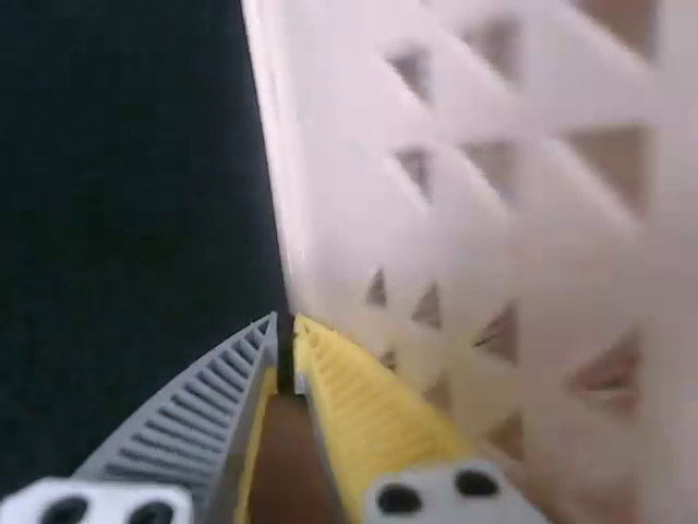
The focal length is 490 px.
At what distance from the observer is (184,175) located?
13.4cm

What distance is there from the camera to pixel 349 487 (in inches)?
4.29

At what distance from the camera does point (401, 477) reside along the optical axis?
0.340ft

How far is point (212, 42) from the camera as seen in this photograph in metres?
0.13

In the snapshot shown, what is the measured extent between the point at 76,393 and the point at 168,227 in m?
0.06

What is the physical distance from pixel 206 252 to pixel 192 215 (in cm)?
1.1

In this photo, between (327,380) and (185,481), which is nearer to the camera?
(185,481)

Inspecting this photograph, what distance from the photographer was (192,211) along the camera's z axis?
0.14 meters

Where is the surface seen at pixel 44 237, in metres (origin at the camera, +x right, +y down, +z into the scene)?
(-0.079, -0.005, 0.135)

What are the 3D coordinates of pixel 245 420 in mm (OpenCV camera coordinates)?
(-24, 44, 132)

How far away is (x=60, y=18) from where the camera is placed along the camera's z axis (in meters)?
0.12

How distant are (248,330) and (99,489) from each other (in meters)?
0.07

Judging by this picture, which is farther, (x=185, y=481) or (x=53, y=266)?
(x=53, y=266)

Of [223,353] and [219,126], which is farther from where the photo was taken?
[223,353]

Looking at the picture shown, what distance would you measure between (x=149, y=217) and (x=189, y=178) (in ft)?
0.05

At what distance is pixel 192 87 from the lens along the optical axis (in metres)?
0.13

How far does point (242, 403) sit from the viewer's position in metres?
0.13
